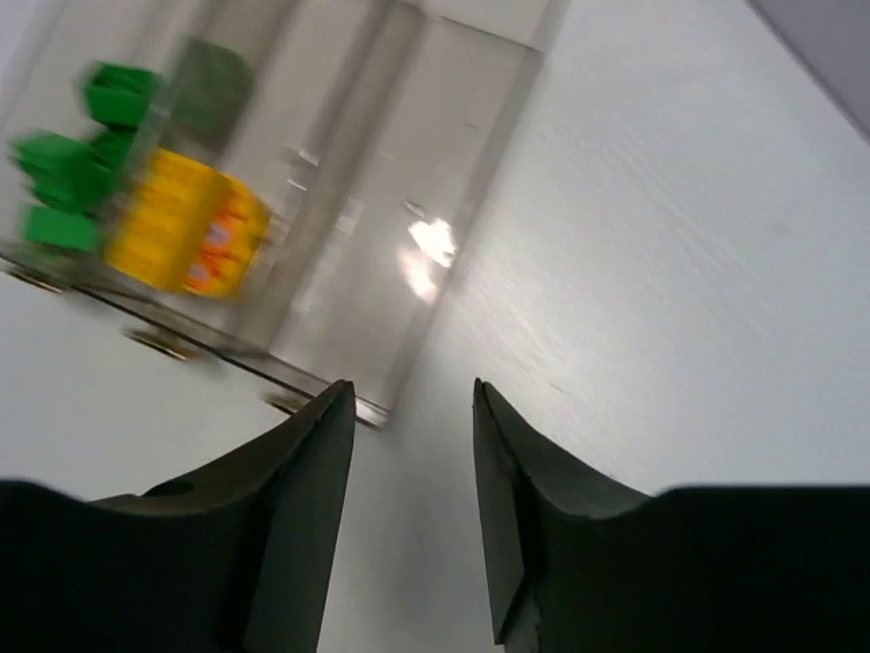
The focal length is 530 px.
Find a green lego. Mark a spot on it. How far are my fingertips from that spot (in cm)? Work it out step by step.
Where the fingertips would meet: pixel (412, 394), depth ≈ 14.9 cm
Green lego: pixel (118, 91), depth ≈ 28.2 cm
Forward = object depth − fingertip depth = 28.2 − 14.9 = 13.3 cm
Right of the fingertips ≈ -16.3 cm
Down from the fingertips ≈ -14.7 cm
Straight-line distance = √(forward² + right² + down²) = √(13.3² + (-16.3)² + (-14.7)²) = 25.7 cm
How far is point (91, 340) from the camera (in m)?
0.31
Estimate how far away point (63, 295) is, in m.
0.31
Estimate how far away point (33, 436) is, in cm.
30.5
